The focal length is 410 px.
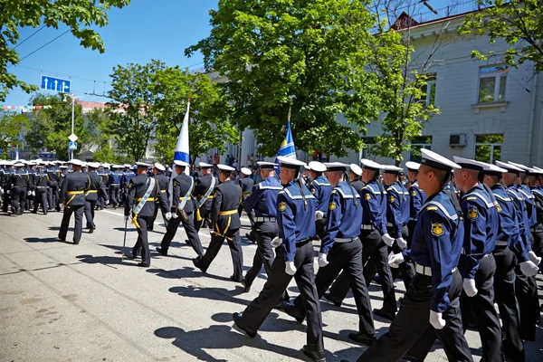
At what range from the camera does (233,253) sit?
24.1ft

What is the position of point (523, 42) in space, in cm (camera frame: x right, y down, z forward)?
(971, -532, 1566)

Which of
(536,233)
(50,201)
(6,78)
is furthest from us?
(50,201)

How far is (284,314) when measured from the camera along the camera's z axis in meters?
5.83

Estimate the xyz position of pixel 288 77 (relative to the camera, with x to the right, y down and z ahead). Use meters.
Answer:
(0.63, -3.89, 15.27)

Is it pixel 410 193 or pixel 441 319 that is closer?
pixel 441 319

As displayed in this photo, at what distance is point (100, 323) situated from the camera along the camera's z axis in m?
5.12

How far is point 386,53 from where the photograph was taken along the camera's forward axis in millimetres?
15266

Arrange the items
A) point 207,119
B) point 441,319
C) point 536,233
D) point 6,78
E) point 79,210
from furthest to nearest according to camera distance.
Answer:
point 207,119 > point 6,78 > point 79,210 > point 536,233 > point 441,319

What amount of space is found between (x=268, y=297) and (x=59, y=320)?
9.05ft

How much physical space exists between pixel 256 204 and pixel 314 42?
11.4 metres

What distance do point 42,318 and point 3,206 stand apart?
1402cm

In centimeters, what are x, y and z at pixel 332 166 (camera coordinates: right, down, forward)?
(87, -21, 576)

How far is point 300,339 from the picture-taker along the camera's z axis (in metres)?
4.92

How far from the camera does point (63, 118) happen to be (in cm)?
5072

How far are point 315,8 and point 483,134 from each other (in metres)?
9.64

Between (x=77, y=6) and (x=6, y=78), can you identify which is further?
(x=6, y=78)

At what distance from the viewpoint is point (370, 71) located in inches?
790

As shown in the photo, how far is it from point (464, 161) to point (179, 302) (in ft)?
14.3

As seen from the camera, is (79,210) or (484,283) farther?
(79,210)

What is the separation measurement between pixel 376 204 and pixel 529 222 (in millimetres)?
2643

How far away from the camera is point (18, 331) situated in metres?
4.82

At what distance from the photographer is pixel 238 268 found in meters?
7.30
